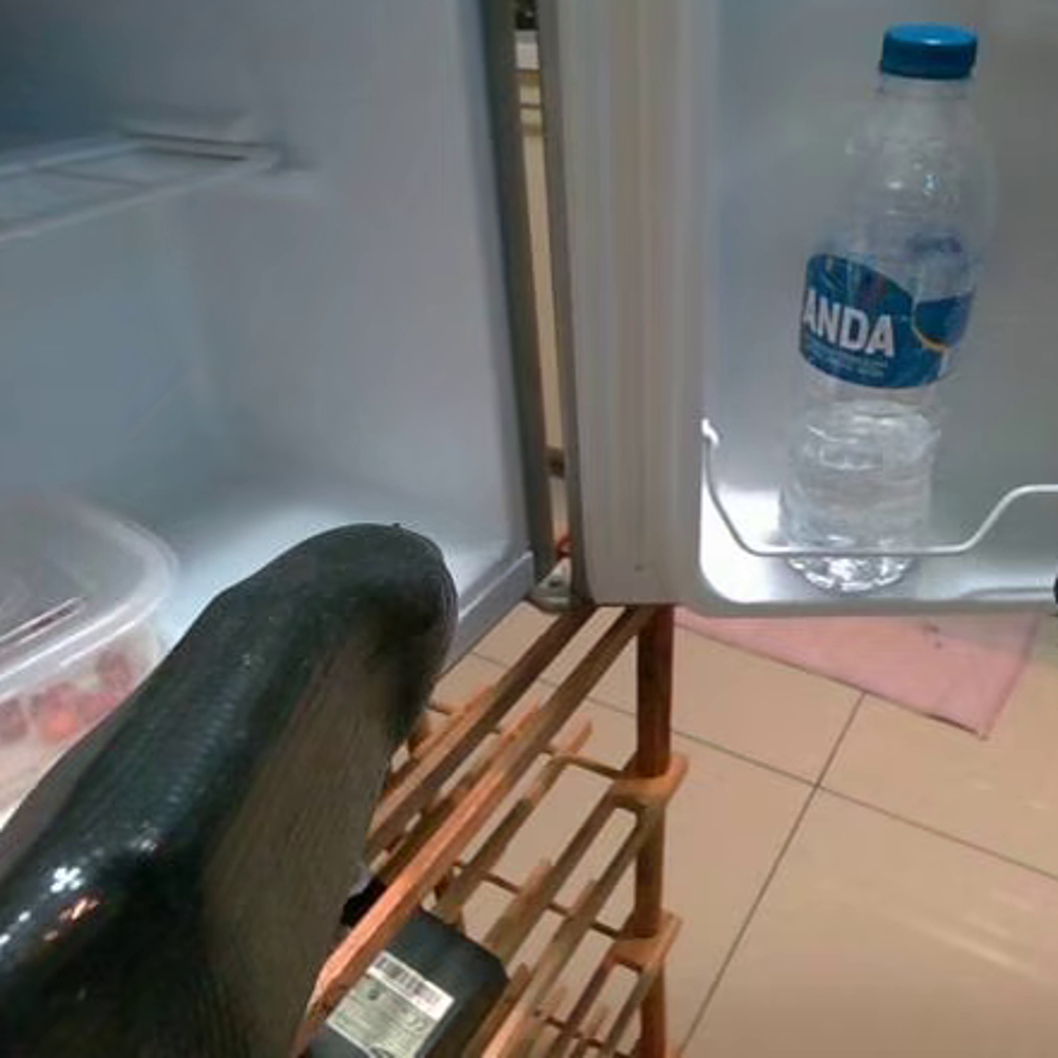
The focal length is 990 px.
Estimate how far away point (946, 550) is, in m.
0.411
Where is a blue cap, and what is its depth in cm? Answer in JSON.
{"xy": [917, 49], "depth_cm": 31.1}
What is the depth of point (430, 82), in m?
0.394
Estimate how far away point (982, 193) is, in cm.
33.5
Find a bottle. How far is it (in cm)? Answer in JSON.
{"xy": [896, 265], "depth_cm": 33.8}
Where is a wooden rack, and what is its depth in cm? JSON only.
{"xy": [485, 764], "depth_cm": 43.8}
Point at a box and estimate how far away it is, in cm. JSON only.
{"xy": [20, 603], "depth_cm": 38.3}
